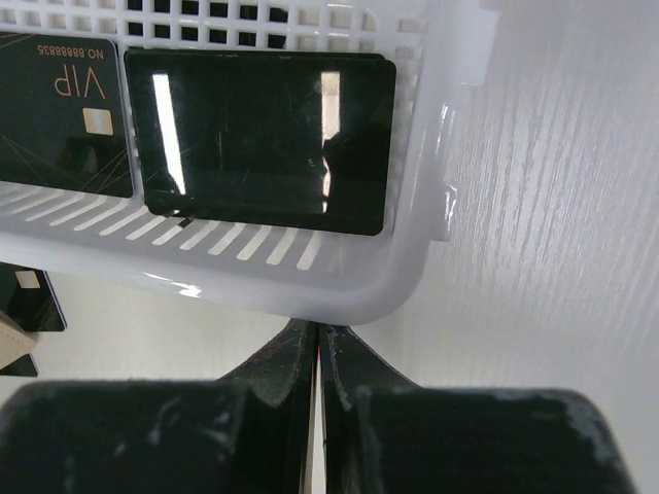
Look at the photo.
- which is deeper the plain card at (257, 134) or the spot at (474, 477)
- the plain card at (257, 134)
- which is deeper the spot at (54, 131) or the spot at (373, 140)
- the spot at (54, 131)
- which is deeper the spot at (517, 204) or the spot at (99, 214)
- the spot at (99, 214)
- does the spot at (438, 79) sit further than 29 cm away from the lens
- nope
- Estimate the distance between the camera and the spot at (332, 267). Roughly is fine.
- 13 cm
